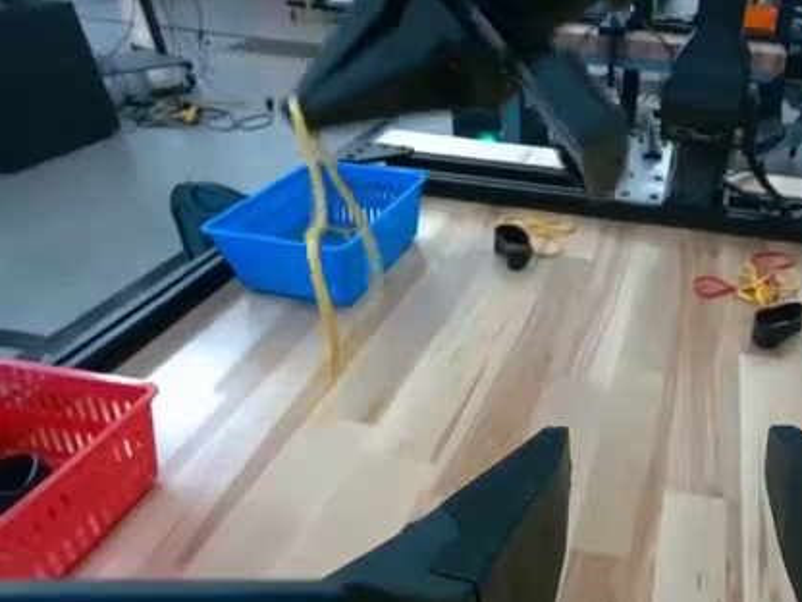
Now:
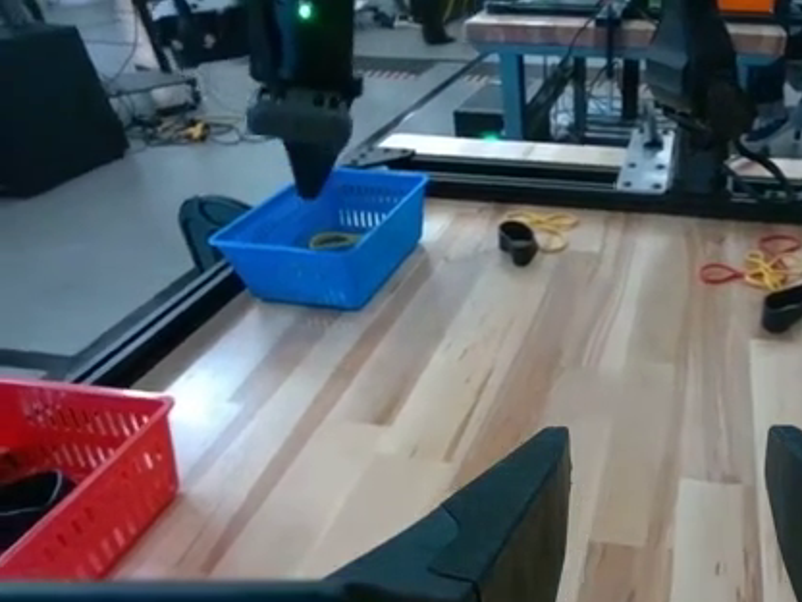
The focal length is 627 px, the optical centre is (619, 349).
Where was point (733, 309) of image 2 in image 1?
[725, 323]
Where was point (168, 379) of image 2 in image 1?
[152, 365]
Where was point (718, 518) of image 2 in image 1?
[701, 531]
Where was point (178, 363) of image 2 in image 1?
[162, 350]
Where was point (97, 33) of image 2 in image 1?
[93, 10]
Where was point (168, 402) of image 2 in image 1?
[152, 389]
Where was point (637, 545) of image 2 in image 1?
[620, 555]
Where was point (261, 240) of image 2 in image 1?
[254, 229]
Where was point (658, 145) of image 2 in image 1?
[656, 156]
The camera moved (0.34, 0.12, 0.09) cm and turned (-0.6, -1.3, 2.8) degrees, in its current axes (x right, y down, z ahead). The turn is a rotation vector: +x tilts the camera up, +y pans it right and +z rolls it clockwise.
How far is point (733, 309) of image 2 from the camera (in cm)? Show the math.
In image 1: (725, 323)
Lens distortion: small
Without the rotation = (725, 323) rotated by (0.6, 1.3, -2.8) degrees = (738, 311)
Shift in x = 738 - 733 = 5 px, too small to triangulate
Depth ≈ 49.5 cm
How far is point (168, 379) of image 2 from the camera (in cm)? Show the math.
In image 1: (152, 365)
Lens distortion: small
Without the rotation = (152, 365) rotated by (0.6, 1.3, -2.8) degrees = (175, 380)
Shift in x = 175 - 168 = 7 px, too small to triangulate
Depth ≈ 41.5 cm
